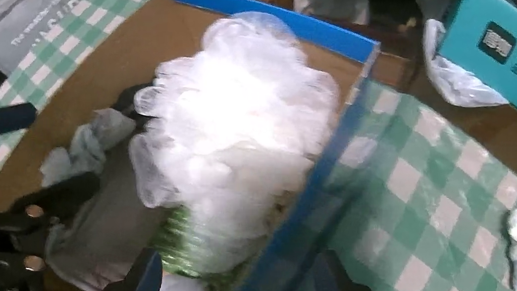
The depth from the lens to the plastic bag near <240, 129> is 17.8 centimeters.
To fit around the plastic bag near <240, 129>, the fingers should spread 15.4 centimeters.
